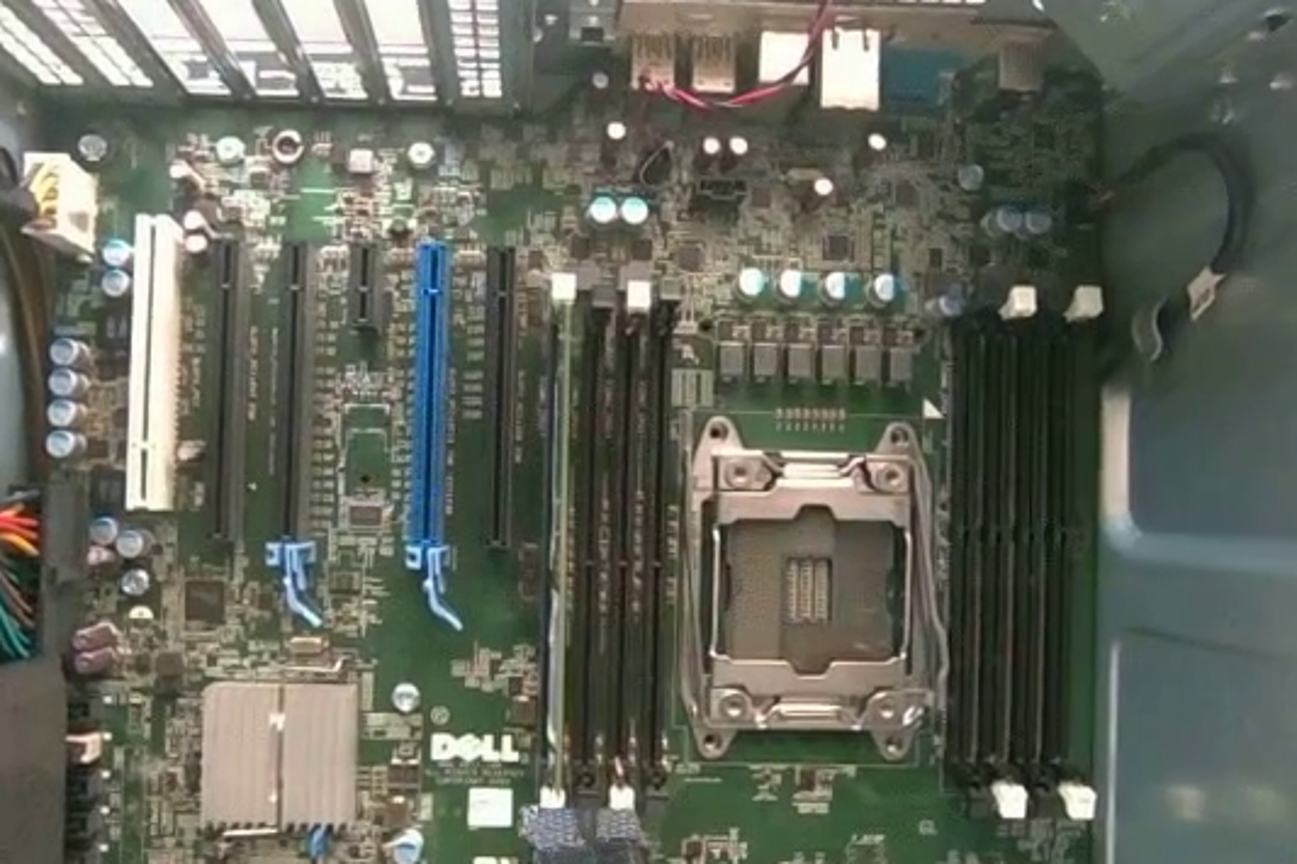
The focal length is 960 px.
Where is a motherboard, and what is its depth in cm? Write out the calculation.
Pixel: (604, 453)
Edge pixels: (90, 549), (1090, 528)
Size in pixels = √((1090 − 90)² + (549 − 528)²) = 1000 px
Real size ≈ 30.5 cm
Depth = focal length × real size ÷ size in pixels = 960 × 30.5 ÷ 1000 = 29.3 cm
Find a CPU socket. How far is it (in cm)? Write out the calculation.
Pixel: (799, 539)
Edge pixels: (804, 730), (808, 452)
Size in pixels = √((808 − 804)² + (730 − 452)²) = 278 px
Real size ≈ 8.4 cm
Depth = focal length × real size ÷ size in pixels = 960 × 8.4 ÷ 278 = 29.0 cm
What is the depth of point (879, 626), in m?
0.29
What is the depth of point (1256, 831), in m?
0.23
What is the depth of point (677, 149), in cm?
29.6
